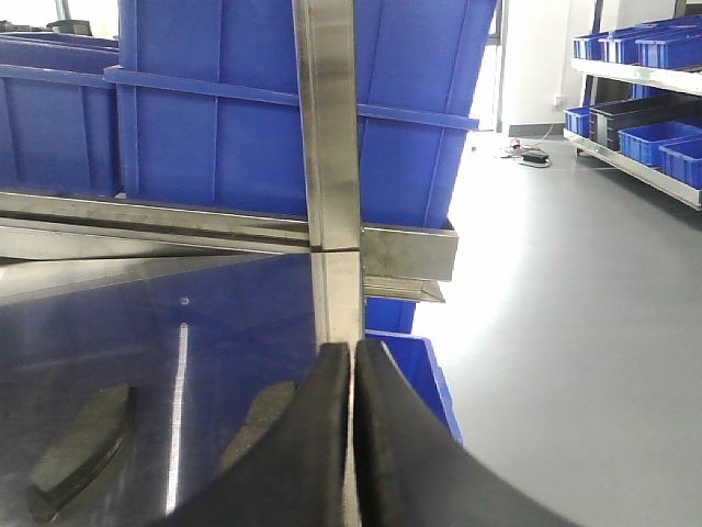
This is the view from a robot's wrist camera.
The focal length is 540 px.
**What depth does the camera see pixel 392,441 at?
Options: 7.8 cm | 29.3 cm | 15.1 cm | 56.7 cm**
7.8 cm

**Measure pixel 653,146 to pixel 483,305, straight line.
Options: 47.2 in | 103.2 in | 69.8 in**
69.8 in

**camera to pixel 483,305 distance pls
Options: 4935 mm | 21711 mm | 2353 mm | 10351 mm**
2353 mm

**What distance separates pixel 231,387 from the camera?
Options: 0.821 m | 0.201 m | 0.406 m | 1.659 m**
0.406 m

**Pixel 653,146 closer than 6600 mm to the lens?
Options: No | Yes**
Yes

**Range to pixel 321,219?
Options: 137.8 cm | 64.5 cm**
64.5 cm

